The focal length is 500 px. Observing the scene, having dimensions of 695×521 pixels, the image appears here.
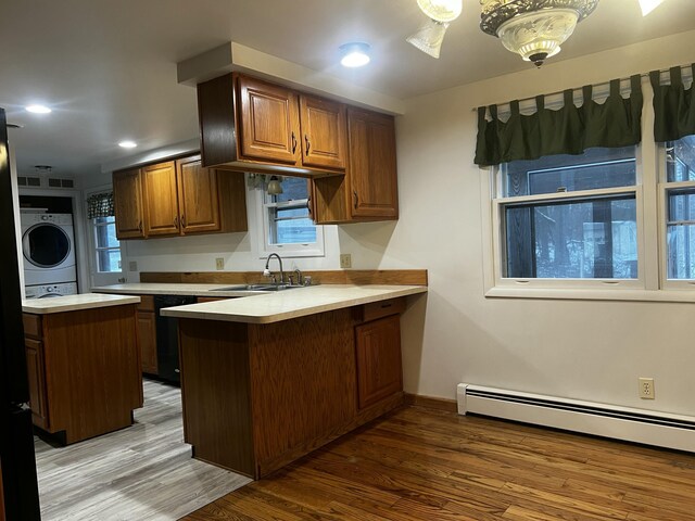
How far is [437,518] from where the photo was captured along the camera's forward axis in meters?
2.16

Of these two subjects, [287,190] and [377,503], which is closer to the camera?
[377,503]

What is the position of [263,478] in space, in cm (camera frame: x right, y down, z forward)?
(-43, 112, 259)

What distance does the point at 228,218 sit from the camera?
4.56 metres

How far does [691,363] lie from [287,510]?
2.27m

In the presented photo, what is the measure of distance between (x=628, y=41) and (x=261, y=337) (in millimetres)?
2560

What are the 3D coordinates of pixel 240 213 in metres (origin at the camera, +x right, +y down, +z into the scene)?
(-0.99, -0.44, 4.64)

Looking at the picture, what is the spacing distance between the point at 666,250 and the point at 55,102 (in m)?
3.89

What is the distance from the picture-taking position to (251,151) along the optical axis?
8.68 ft

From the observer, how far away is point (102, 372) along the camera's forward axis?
3.34 m

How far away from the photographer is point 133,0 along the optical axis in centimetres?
202

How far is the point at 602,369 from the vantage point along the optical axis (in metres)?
3.00

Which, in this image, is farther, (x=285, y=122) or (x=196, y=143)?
(x=196, y=143)

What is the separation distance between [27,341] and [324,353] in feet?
6.21

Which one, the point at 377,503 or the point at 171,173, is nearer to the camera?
the point at 377,503

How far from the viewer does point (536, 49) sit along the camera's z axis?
1.62 m

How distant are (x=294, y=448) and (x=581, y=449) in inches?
62.9

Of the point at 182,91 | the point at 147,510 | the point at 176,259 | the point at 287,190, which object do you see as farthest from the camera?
the point at 176,259

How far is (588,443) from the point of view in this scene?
9.46ft

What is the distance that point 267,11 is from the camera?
218 centimetres

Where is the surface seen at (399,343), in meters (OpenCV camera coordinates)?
(0.38, 0.62, 3.74)

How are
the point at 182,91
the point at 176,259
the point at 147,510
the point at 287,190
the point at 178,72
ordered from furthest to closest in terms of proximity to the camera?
the point at 176,259
the point at 287,190
the point at 182,91
the point at 178,72
the point at 147,510

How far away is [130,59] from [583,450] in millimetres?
3243
